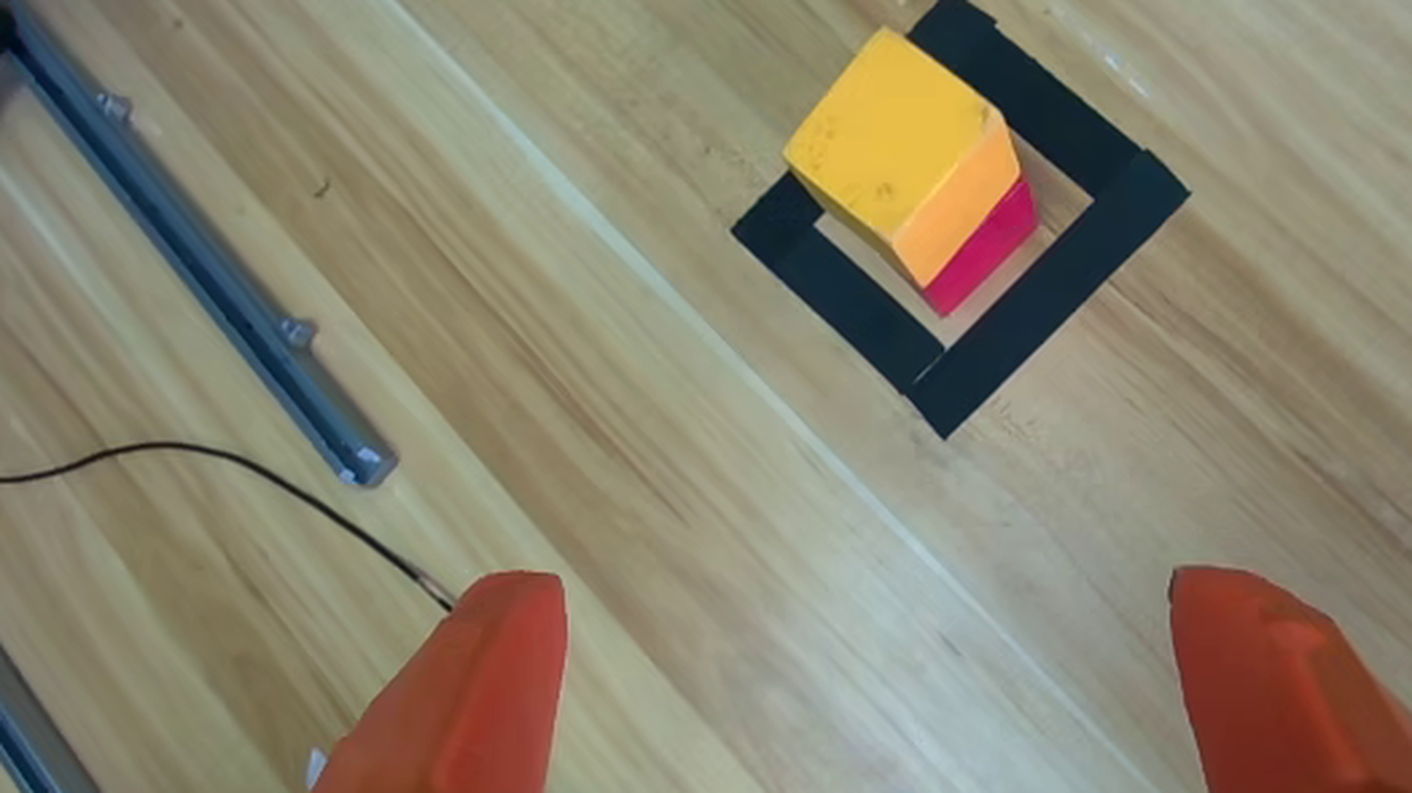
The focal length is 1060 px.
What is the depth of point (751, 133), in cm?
34.9
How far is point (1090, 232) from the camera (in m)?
0.32
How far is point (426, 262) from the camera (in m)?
0.38
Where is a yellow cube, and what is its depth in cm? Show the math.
Position in the image: (902, 151)
Edges: (831, 91), (982, 216)
Size in the image = √((982 − 831)² + (216 − 91)²) = 196 px
Actual size ≈ 5.0 cm
Depth = focal length × actual size ÷ size in the image = 1060 × 5.0 ÷ 196 = 27.0 cm
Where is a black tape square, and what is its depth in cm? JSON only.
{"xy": [1136, 192], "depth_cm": 31.4}
